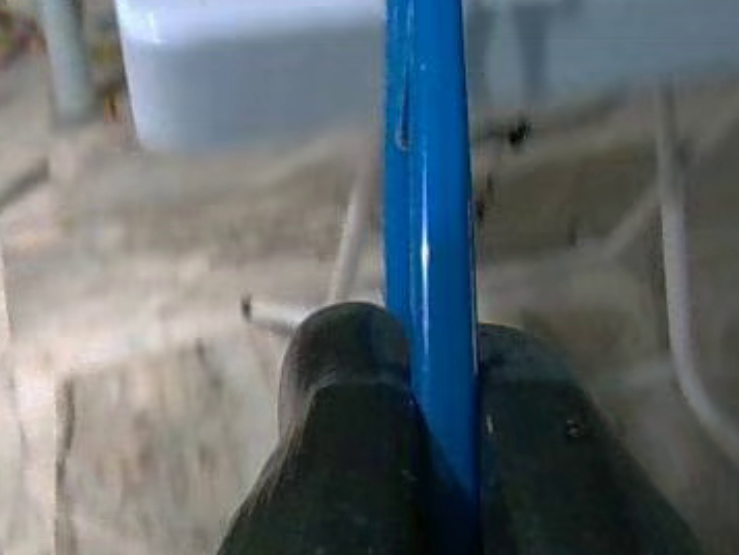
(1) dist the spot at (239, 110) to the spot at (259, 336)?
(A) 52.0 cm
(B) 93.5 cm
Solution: B
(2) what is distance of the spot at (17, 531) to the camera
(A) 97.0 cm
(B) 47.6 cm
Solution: A
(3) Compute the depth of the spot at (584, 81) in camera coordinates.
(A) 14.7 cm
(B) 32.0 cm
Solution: B
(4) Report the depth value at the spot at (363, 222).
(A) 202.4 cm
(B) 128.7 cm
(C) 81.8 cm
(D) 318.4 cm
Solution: C
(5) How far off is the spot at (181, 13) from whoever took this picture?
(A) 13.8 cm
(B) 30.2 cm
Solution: B
